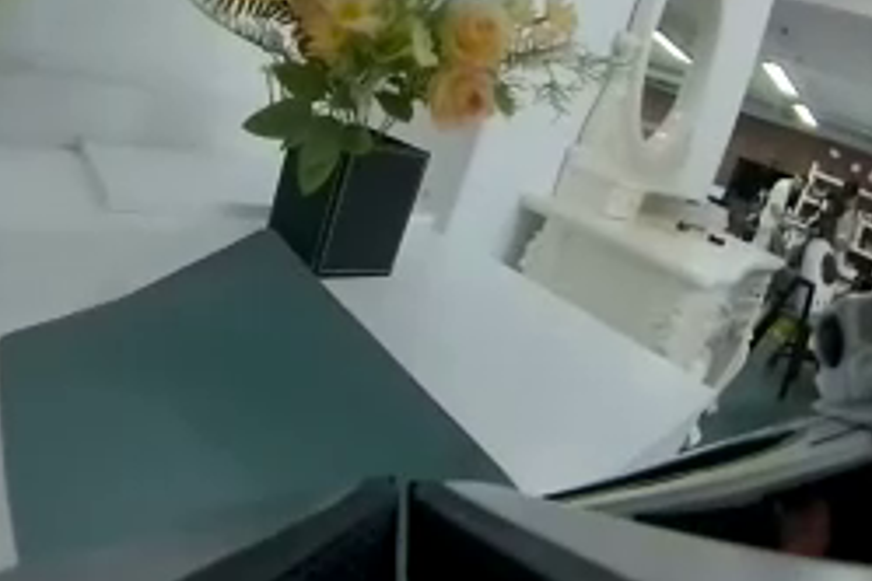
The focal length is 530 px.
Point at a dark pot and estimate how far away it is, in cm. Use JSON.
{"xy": [344, 229], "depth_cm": 42.2}
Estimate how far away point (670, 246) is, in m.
1.124
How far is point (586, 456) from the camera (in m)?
0.294
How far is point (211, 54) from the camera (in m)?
0.643
